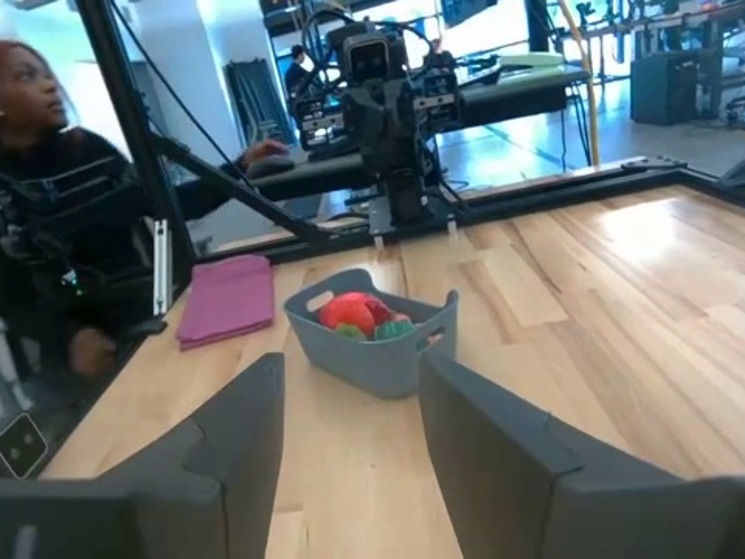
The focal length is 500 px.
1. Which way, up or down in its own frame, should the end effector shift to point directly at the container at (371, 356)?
To aim directly at the container at (371, 356), the end effector must shift, in its own frame, down.
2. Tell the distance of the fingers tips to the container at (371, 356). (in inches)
From the fingertips, the distance to the container at (371, 356) comes to 11.3 in.
